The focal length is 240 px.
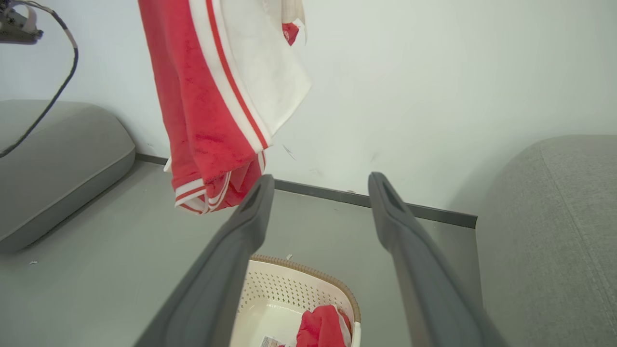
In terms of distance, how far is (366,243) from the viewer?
646 mm

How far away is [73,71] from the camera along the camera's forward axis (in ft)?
2.668

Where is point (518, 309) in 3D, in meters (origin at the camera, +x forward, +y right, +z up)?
(0.271, 0.248, -0.164)

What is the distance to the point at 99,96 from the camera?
2.786 feet

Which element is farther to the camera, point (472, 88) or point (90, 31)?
point (90, 31)

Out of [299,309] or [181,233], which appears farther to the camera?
[181,233]

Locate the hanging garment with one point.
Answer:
(216,106)

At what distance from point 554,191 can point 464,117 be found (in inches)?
8.59

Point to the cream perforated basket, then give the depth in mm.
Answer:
[308,285], 459 mm

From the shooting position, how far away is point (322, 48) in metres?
0.495

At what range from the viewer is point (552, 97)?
15.18 inches

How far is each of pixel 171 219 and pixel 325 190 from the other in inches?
20.81

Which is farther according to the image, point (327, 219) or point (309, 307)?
point (327, 219)

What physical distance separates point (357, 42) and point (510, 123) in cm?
32.6

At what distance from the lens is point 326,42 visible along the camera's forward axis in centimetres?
48.4

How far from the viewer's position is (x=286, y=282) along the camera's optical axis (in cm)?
48.4

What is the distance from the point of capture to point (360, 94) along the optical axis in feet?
1.715

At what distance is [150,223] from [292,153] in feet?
1.759

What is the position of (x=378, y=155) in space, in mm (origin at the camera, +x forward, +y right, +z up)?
(603, 174, 40)
